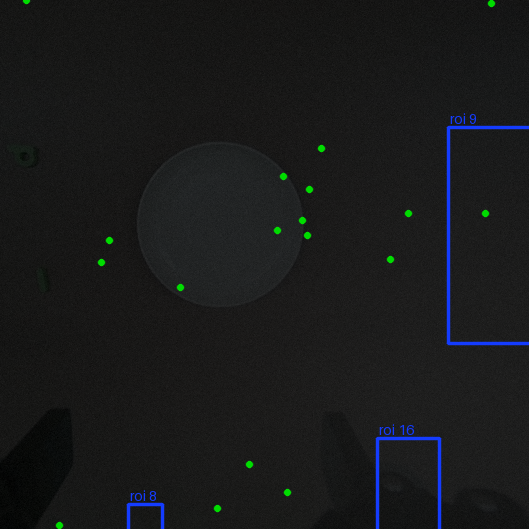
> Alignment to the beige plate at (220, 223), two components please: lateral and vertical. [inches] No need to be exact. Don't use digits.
zero inches right and three inches up
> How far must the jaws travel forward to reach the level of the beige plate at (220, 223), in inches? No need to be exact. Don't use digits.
fifteen inches
